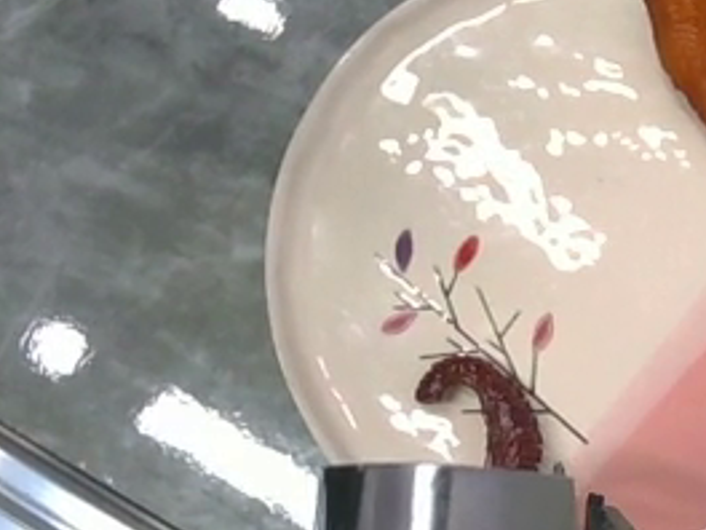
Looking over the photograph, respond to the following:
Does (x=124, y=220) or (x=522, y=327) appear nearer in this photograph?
(x=522, y=327)

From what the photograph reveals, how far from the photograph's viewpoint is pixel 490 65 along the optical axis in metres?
0.353

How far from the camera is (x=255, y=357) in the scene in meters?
0.367

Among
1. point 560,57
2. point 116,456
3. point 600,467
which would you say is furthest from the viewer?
point 116,456

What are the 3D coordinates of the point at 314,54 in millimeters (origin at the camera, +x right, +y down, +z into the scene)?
(-12, -70, 376)

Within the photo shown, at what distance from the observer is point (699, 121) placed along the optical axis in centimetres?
33.6

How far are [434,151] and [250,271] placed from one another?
75 mm

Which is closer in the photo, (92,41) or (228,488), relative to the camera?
(228,488)

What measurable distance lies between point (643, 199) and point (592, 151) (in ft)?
0.075

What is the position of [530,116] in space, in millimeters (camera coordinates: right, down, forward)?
(58, -48, 349)

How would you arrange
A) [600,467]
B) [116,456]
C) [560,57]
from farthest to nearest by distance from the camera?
[116,456] > [560,57] > [600,467]

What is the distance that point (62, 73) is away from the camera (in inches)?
15.54

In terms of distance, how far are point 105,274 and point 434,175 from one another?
119mm

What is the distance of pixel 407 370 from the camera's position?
346 mm

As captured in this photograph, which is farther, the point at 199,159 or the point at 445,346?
the point at 199,159

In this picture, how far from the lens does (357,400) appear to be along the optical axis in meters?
0.349

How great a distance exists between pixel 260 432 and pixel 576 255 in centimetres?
12.2

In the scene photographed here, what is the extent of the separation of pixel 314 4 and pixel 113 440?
0.164m

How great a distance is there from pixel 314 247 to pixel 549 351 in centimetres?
8.5

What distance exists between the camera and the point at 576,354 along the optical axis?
335mm

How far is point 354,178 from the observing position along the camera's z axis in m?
0.358

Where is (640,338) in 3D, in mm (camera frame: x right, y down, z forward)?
(92, 23, 330)

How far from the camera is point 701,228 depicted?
33.1cm
